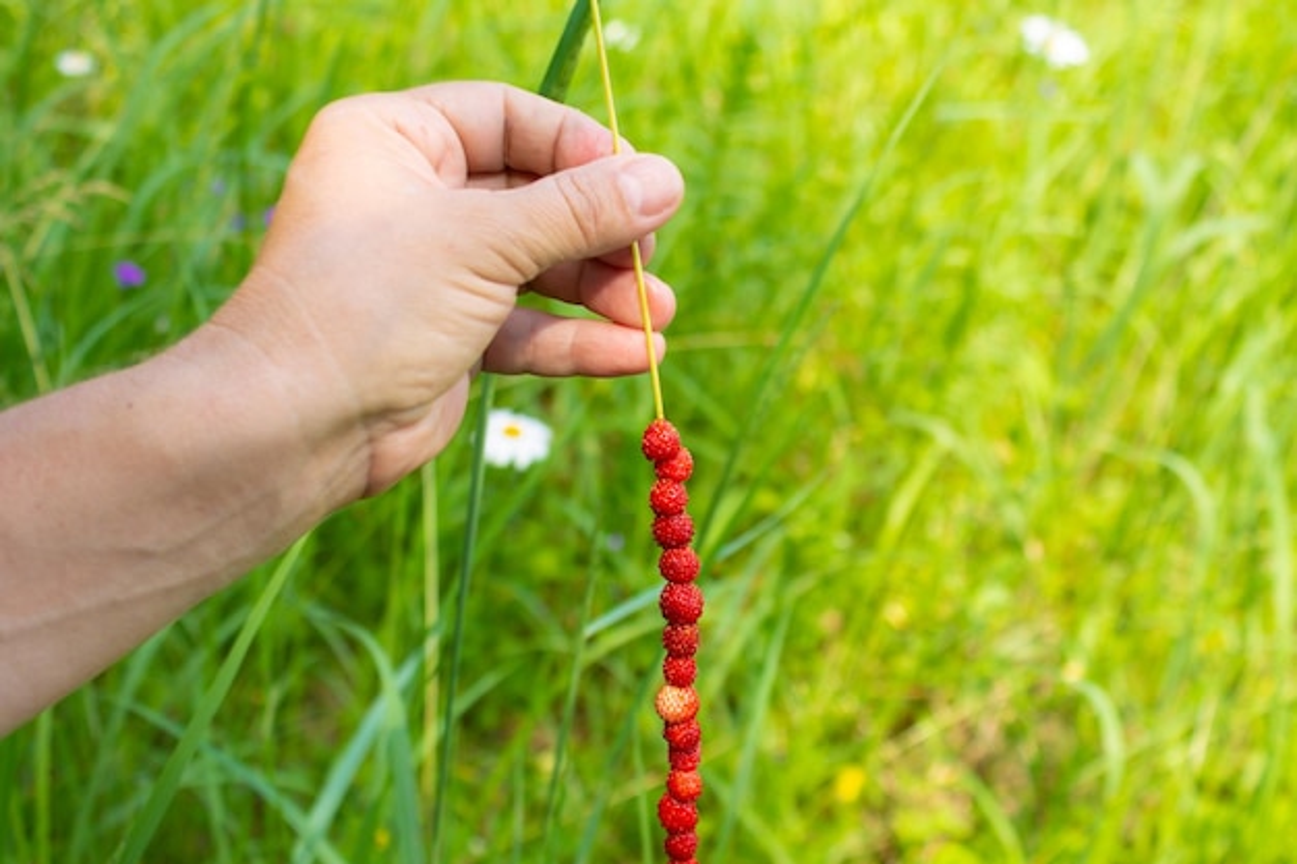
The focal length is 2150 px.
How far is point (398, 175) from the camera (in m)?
0.644
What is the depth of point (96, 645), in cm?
59.7
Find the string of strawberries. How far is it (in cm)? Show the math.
Location: (676, 639)
Edge pixels: (664, 419), (684, 862)
Span in the image = sqrt((684 - 664)^2 + (862 - 419)^2) = 443 px
Actual span ≈ 12.3 cm
Distance = focal length * actual span / span in the image = 2150 * 12.3 / 443 = 59.7 cm
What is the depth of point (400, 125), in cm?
66.7
